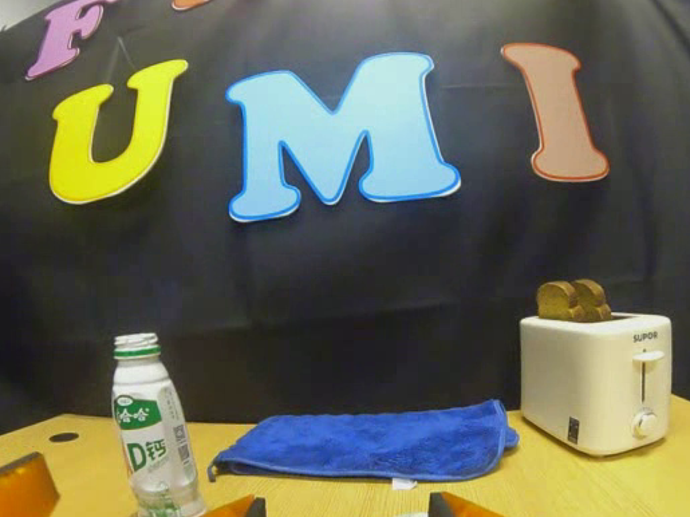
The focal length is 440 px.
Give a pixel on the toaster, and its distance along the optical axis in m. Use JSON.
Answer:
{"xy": [596, 382], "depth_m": 0.389}

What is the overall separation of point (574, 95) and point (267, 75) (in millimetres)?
606

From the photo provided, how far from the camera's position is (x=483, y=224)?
0.696m

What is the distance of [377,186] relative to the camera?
708 millimetres

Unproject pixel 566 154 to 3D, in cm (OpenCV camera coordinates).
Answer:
(41.0, -23.5, 71.0)

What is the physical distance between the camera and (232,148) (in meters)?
0.736

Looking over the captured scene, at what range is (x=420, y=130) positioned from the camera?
720 mm

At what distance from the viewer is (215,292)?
2.297 feet

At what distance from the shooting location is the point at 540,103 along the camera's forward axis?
2.383ft

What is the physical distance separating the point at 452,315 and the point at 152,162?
616mm

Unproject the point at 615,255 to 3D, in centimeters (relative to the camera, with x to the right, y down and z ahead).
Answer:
(49.8, -2.6, 68.0)

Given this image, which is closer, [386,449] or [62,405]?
[386,449]

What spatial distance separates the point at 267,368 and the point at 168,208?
37.0cm

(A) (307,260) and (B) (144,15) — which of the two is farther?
(B) (144,15)

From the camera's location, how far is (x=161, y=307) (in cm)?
70.2

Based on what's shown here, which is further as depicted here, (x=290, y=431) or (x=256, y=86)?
(x=256, y=86)

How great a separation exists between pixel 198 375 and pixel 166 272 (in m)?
0.213

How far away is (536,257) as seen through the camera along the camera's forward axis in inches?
27.04
